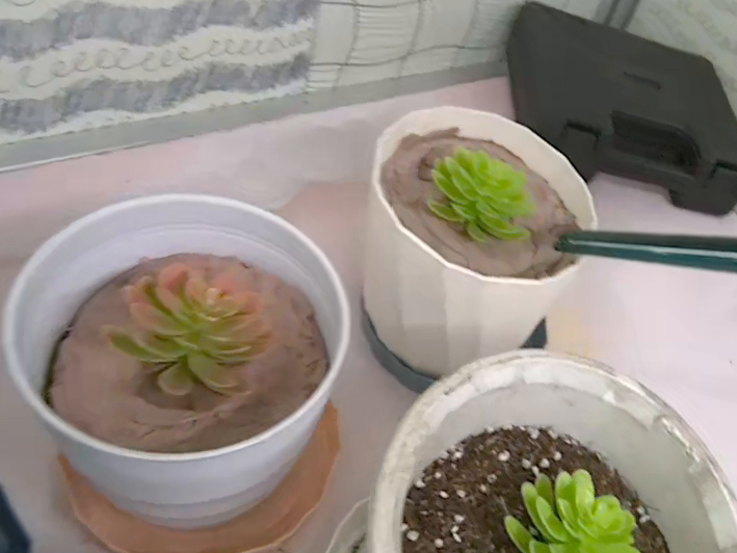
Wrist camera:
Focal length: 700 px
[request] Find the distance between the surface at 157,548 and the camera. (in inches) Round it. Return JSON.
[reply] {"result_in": 15}
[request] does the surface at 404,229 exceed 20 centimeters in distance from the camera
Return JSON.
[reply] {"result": true}
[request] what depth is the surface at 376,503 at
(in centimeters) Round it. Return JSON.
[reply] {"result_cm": 26}
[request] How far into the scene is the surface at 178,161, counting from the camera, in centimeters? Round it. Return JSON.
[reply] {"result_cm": 55}
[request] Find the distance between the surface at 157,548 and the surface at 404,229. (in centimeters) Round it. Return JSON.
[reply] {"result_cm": 19}
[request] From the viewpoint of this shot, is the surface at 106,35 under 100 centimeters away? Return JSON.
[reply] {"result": true}
